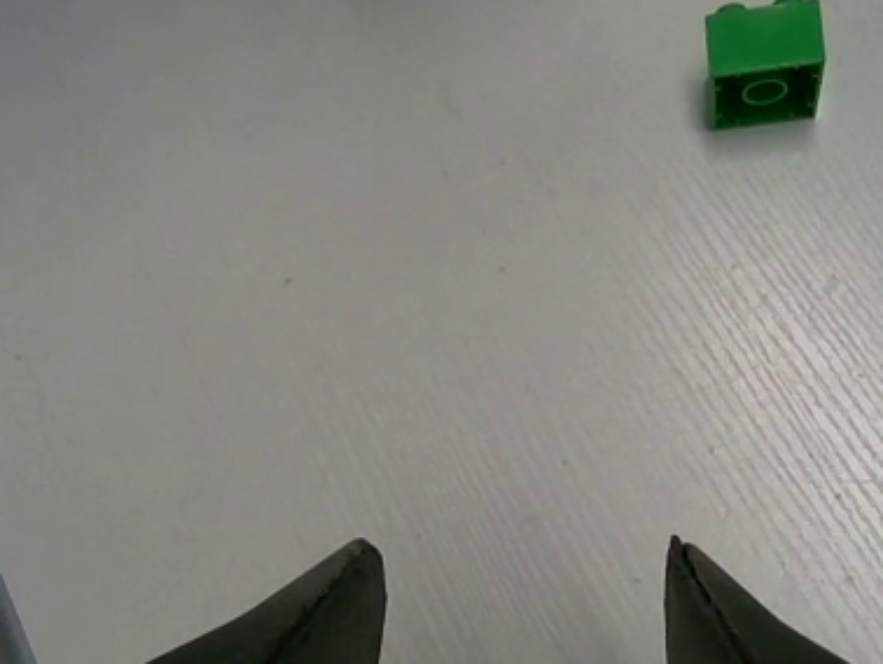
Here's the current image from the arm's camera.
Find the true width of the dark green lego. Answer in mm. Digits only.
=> 31
